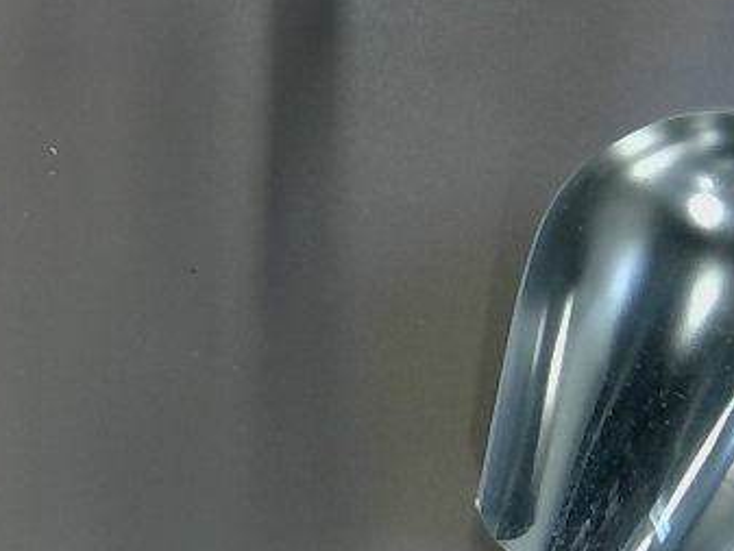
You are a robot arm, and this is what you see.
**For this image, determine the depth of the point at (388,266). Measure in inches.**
13.3

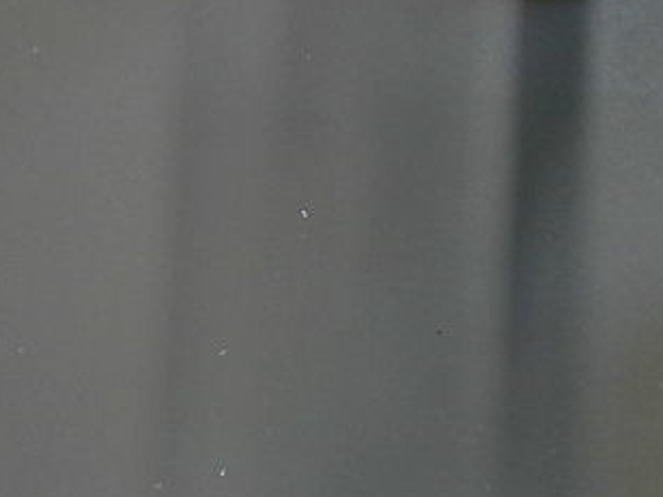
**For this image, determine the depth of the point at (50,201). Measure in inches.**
15.5

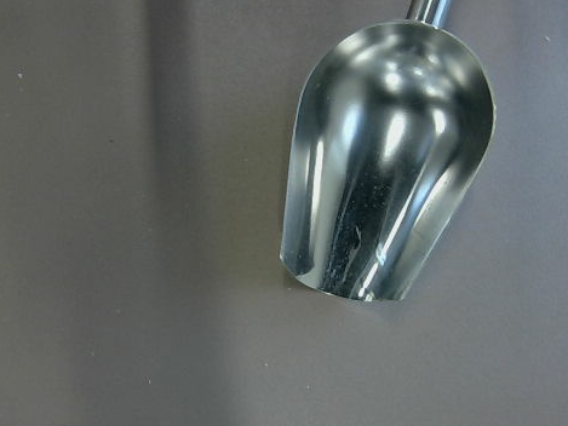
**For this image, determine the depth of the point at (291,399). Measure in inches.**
12.6

